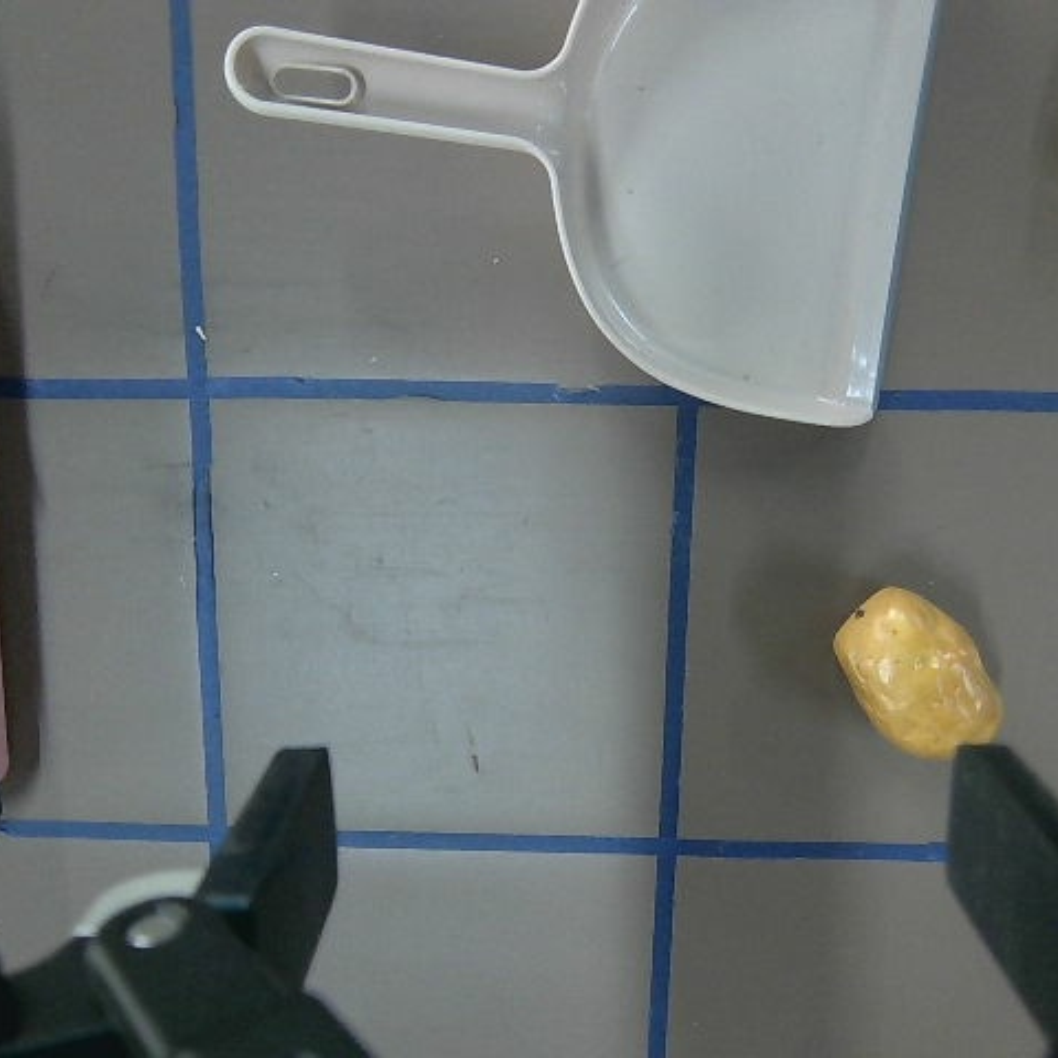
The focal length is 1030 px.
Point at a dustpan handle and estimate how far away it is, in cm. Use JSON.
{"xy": [292, 76], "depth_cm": 39.6}
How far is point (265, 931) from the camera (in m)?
0.11
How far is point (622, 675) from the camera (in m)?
0.53
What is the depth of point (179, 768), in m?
0.54
